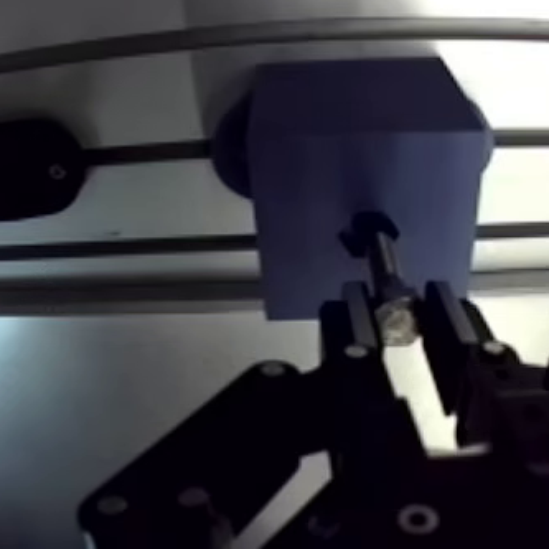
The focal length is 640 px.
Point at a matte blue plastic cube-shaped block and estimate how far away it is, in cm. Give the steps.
Pixel: (368, 134)
Endpoints: (253, 196), (484, 167)
Apparent span = √((484 - 253)² + (196 - 167)²) = 233 px
Physical span ≈ 7.4 cm
Distance from the camera = focal length × physical span / apparent span = 640 × 7.4 / 233 = 20.3 cm
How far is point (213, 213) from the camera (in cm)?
29.1
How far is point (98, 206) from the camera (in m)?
0.289
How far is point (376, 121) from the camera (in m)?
0.195
